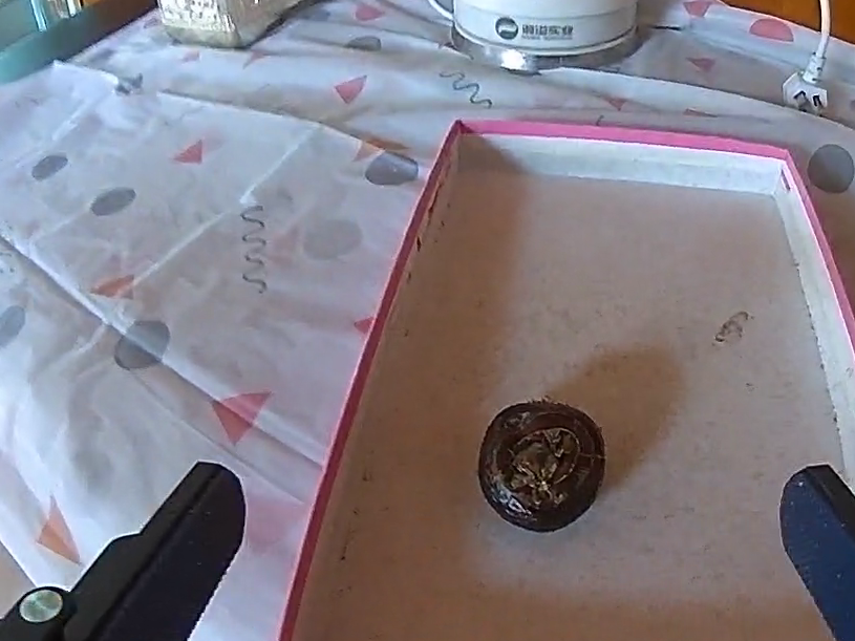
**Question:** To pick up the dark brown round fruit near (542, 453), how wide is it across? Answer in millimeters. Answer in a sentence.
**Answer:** Side to side, the width of the dark brown round fruit near (542, 453) is about 41mm.

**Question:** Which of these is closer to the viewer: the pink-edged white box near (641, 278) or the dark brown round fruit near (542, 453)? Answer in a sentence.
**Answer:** In the comparison between the pink-edged white box near (641, 278) and the dark brown round fruit near (542, 453), the closer to the camera is the dark brown round fruit.

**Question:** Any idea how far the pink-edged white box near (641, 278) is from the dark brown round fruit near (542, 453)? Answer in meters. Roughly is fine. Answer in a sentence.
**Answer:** A straight line from the pink-edged white box near (641, 278) to the dark brown round fruit near (542, 453) would be 0.12m long.

